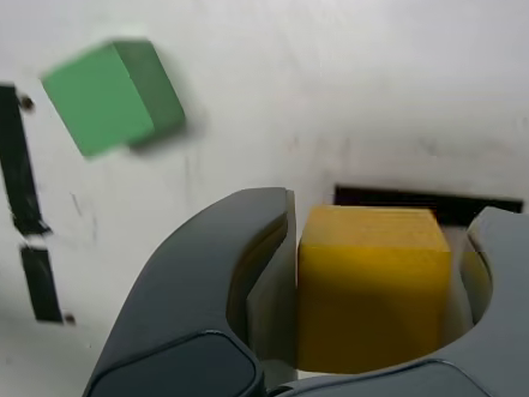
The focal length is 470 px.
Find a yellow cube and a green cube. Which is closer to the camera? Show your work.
Yellow cube: pixel (374, 264), depth ≈ 10.9 cm
Green cube: pixel (113, 96), depth ≈ 20.0 cm
Comparison: 10.9 < 20.0
Closer to the camera: yellow cube
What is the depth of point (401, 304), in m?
0.11
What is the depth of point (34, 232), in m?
0.28
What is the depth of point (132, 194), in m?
0.26
